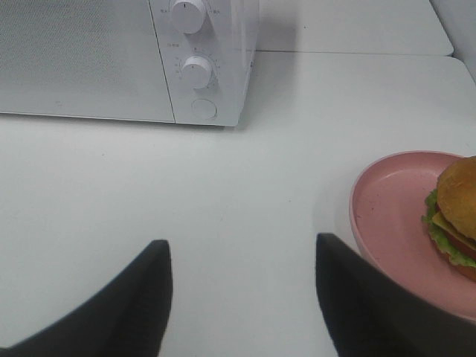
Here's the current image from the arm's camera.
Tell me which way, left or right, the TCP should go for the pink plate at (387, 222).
Right.
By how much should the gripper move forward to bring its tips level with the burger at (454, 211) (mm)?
Around 198 mm.
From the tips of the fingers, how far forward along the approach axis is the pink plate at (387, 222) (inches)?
Around 10.4 in.
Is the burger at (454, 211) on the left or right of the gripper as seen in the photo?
Right.
